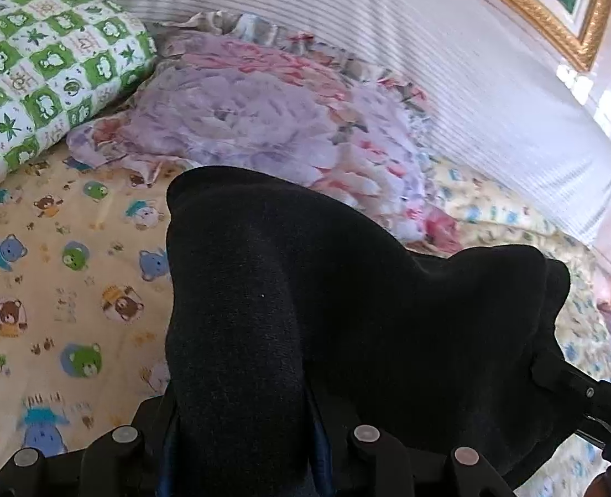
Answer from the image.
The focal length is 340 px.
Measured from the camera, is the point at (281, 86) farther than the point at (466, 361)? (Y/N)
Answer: Y
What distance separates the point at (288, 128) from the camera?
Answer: ~34.7cm
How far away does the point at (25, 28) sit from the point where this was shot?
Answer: ~21.1cm
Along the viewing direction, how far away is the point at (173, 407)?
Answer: ~8.5cm
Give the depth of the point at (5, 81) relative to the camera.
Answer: ~19.8cm
